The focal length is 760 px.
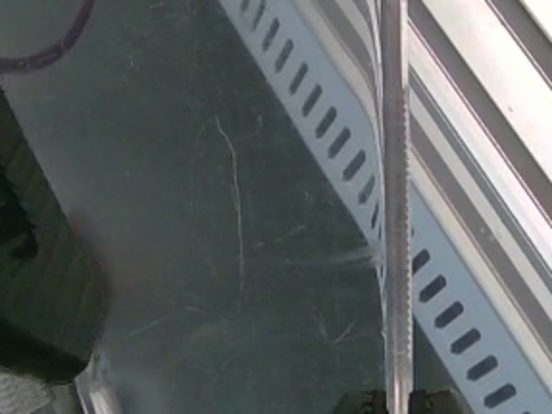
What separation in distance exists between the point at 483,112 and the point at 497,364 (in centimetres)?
8.9

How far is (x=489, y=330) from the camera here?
0.836 ft

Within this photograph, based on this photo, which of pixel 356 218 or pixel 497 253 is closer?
pixel 497 253

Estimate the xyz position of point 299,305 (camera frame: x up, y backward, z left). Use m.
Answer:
(-0.041, -0.326, -0.011)

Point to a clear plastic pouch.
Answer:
(393,91)

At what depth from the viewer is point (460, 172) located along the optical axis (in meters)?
0.246

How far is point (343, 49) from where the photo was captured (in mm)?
276

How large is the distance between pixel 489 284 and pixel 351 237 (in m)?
0.066

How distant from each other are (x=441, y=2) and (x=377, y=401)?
17.4 centimetres

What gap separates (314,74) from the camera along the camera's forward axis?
0.963 feet

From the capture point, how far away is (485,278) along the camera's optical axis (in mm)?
250

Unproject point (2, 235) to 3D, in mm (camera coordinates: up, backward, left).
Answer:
(-3, -99, 33)

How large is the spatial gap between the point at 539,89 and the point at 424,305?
0.335 ft

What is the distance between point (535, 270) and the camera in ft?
0.757

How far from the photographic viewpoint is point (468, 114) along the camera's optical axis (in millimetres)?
236

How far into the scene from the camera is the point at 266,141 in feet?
1.060
